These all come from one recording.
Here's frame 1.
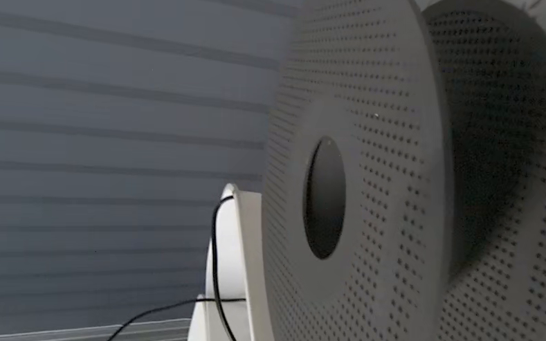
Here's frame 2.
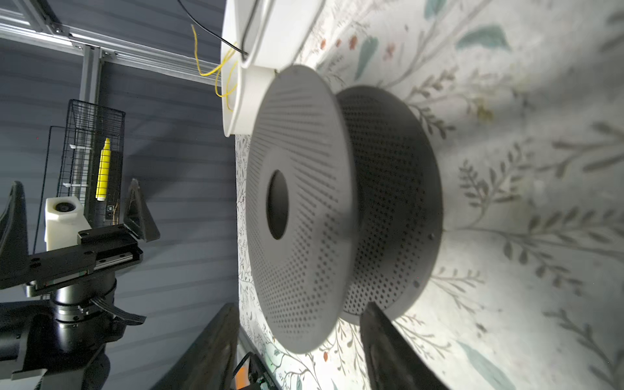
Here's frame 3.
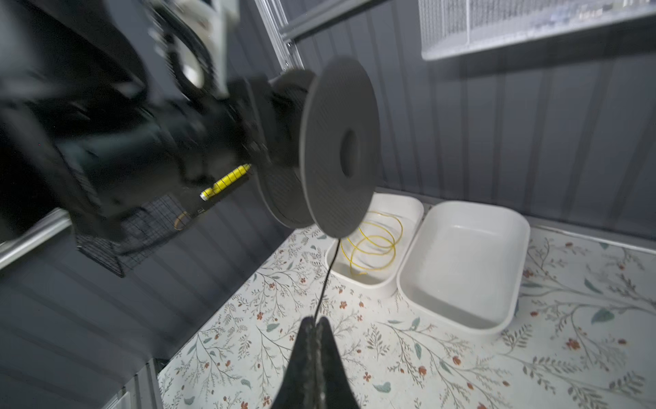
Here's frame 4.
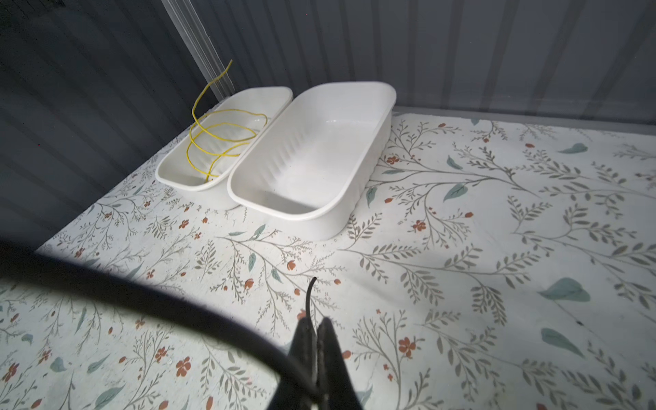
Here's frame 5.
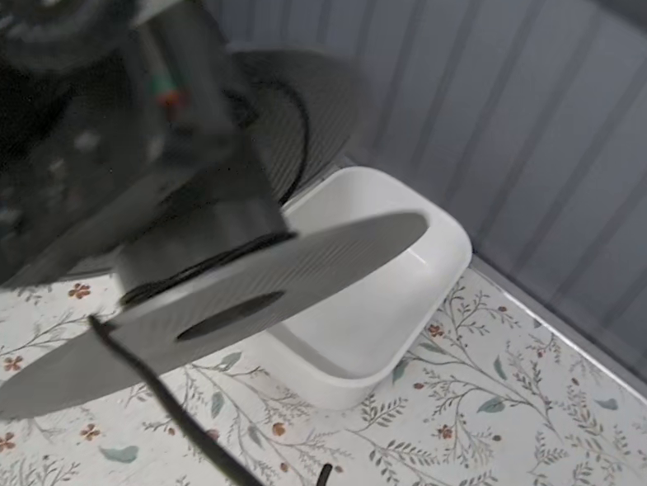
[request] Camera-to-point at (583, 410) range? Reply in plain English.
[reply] Roughly 52.4 cm from the viewpoint.
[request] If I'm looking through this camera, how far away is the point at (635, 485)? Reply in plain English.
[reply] 47.7 cm from the camera.
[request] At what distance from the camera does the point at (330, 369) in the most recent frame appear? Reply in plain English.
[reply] It's roughly 49.7 cm from the lens.
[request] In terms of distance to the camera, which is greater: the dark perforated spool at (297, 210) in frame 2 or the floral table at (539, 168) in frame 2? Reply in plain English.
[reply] The dark perforated spool is more distant.
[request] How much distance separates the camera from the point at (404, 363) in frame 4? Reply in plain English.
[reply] Maybe 18.4 cm.
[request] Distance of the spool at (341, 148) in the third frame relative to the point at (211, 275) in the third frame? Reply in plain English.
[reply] About 55.9 cm.
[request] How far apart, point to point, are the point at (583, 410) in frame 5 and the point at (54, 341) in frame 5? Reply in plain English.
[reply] Straight line: 48.9 cm.
